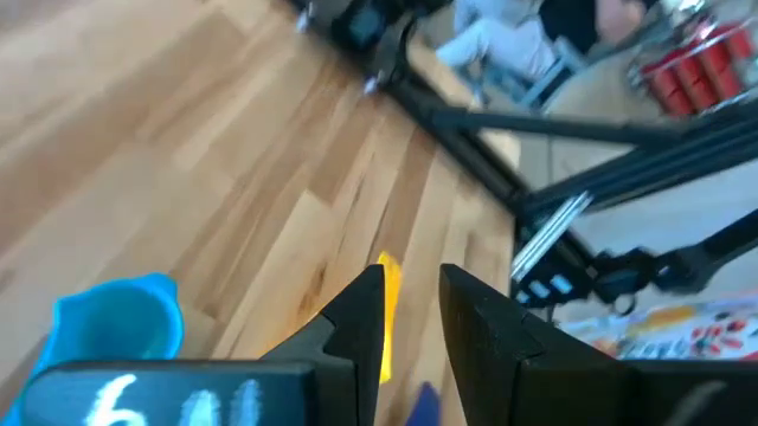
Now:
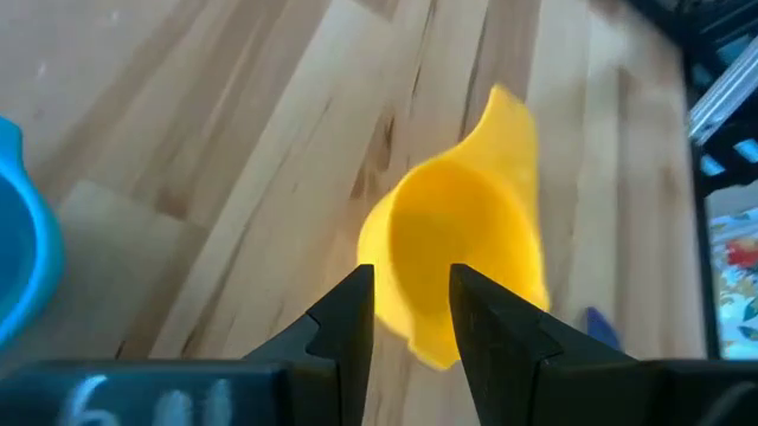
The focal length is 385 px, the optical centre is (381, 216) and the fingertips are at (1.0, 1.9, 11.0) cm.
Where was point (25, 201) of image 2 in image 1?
[170, 311]
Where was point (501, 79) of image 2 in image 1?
[390, 244]
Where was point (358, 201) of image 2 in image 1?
[302, 313]
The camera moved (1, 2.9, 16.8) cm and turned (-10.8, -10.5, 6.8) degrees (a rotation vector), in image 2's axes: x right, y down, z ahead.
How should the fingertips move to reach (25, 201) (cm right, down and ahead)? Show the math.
In image 1: (170, 311)
Lens distortion: small
Without the rotation = (170, 311) rotated by (10.8, 10.5, -6.8) degrees = (266, 250)
Disparity in x = 266 - 25 = 241 px
Pixels from centre = 266 - 381 = -115 px
Depth = (focal length · move right - pixels from centre · move ahead) / disparity = (385 · 1 - (-115) · 16.8) / 241 = (385 - (-1932)) / 241 = 2317 / 241 = 9.6 cm
Right of the camera = (x - centre x) · depth / focal length = (25 - 381) · 9.6 / 385 = -8.9 cm
Down from the camera = (y - centre y) · depth / focal length = (201 - 216) · 9.6 / 385 = -0.4 cm
Offset = (right, down, depth) - fingertips = (-8.9, -0.4, 9.6) - (1.0, 1.9, 11.0) = (-9.9, -2.3, -1.4) cm
Would the fingertips close on that exact spot? no
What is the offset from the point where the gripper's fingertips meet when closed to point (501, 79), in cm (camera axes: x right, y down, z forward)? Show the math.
In image 1: (390, 244)
Lens distortion: small
Without the rotation = (390, 244) rotated by (10.8, 10.5, -6.8) degrees = (461, 165)
Disparity in y = 165 - 79 = 86 px
Pixels from centre = 165 - 216 = -51 px
Depth = (focal length · move down - pixels from centre · move ahead) / disparity = (385 · 2.9 - (-51) · 16.8) / 86 = (1116.5 - (-856.8)) / 86 = 1973.3 / 86 = 22.9 cm
Right of the camera = (x - centre x) · depth / focal length = (501 - 381) · 22.9 / 385 = 7.1 cm
Down from the camera = (y - centre y) · depth / focal length = (79 - 216) · 22.9 / 385 = -8.1 cm
Offset = (right, down, depth) - fingertips = (7.1, -8.1, 22.9) - (1.0, 1.9, 11.0) = (6.1, -10.0, 11.9) cm
Would the fingertips close on that exact spot? no
